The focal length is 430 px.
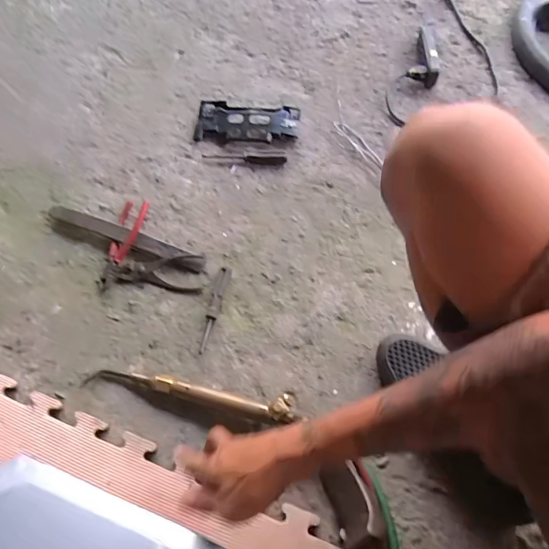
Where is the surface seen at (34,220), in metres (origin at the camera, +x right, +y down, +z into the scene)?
(-0.448, -0.101, 0.804)

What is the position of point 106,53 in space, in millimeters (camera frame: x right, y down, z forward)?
(-394, -517, 1010)

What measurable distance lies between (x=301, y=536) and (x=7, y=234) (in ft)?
2.313

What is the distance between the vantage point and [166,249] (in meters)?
0.752

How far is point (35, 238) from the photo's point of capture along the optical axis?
78.5 cm

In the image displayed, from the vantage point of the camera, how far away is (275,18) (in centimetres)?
104.9

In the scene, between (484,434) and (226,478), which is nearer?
(484,434)

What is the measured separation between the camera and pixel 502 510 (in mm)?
564

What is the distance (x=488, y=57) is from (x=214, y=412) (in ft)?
3.170

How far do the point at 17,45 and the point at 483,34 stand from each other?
1.112m

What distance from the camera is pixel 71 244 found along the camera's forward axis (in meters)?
0.777

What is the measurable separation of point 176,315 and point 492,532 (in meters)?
0.534

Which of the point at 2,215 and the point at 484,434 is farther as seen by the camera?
the point at 2,215

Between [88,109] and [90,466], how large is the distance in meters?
0.719

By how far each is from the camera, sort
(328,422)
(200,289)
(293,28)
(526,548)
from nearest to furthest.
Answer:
1. (328,422)
2. (526,548)
3. (200,289)
4. (293,28)

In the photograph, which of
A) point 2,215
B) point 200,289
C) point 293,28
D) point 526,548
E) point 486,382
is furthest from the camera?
point 293,28

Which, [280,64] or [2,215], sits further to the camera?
[280,64]

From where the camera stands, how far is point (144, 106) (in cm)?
93.1

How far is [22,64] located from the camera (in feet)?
3.271

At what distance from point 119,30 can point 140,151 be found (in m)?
0.404

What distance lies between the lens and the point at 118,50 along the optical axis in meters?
1.009

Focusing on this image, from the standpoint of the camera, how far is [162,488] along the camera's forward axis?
56.8 cm

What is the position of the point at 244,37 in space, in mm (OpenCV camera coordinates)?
(-69, -553, 1009)
